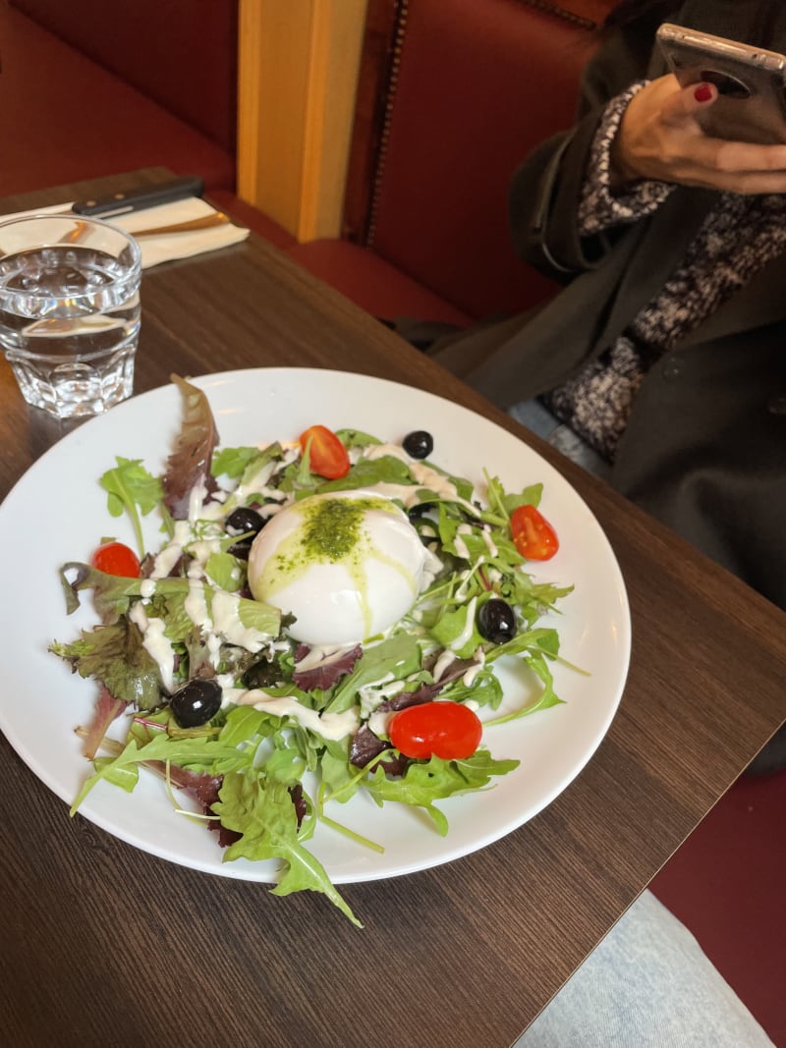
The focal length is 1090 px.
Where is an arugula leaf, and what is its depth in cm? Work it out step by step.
Pixel: (272, 835)
Edges: (224, 776), (358, 926)
Apparent size = sqrt((358 - 224)^2 + (926 - 776)^2) = 201 px
Actual size ≈ 7.4 cm
Distance from the camera = focal length * actual size / apparent size = 1090 * 7.4 / 201 = 40.1 cm
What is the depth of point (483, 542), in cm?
52.1
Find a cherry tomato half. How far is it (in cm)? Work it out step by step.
Pixel: (436, 731)
Edges: (388, 730), (482, 732)
Apparent size = sqrt((482 - 388)^2 + (732 - 730)^2) = 94 px
Actual size ≈ 3.8 cm
Distance from the camera = focal length * actual size / apparent size = 1090 * 3.8 / 94 = 44.1 cm
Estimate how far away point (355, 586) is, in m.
0.487
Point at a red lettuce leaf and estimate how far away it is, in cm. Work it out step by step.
Pixel: (190, 452)
Edges: (179, 520), (199, 389)
Apparent size = sqrt((199 - 179)^2 + (520 - 389)^2) = 133 px
Actual size ≈ 6.5 cm
Distance from the camera = focal length * actual size / apparent size = 1090 * 6.5 / 133 = 53.3 cm
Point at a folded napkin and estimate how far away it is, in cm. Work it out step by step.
Pixel: (178, 240)
Edges: (109, 220), (249, 233)
Apparent size = sqrt((249 - 109)^2 + (233 - 220)^2) = 141 px
Actual size ≈ 8.9 cm
Distance from the camera = focal length * actual size / apparent size = 1090 * 8.9 / 141 = 68.8 cm
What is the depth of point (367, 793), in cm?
43.5
